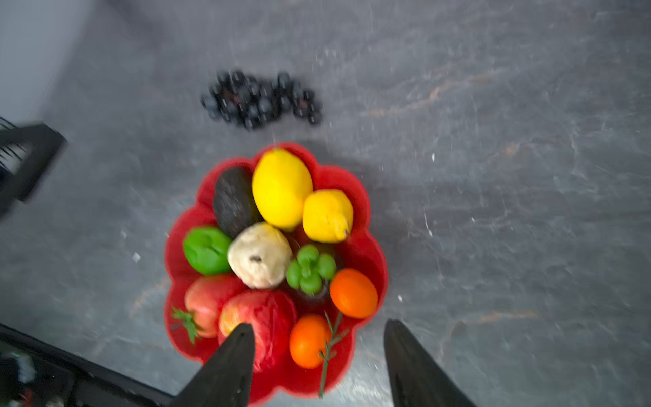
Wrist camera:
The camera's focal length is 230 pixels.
Q1. How wide should I open the fingers to get around the lemon near (281, 184), in inches?
A1. 2.4 inches

Q2. If I'm looking through this camera, how far away is the red apple near (265, 308), in inches?
A2. 8.3 inches

Q3. Let me know the depth of the lemon near (281, 184). Report lengths in inches.
A3. 9.4 inches

